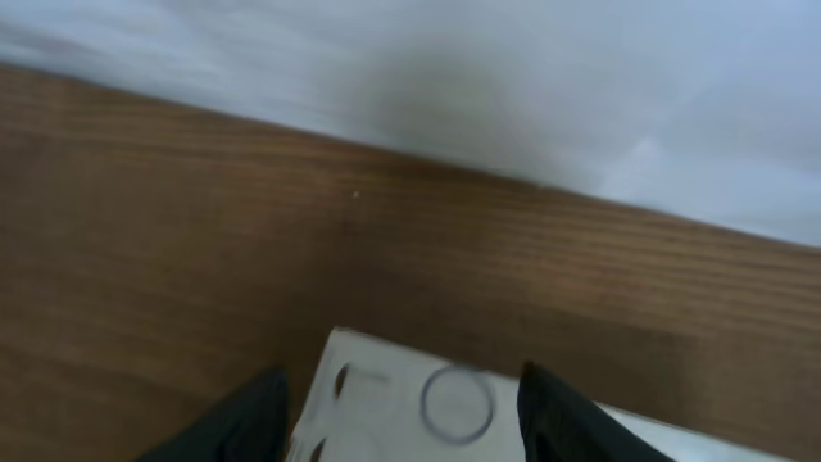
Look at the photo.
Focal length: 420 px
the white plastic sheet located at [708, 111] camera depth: 19.8 cm
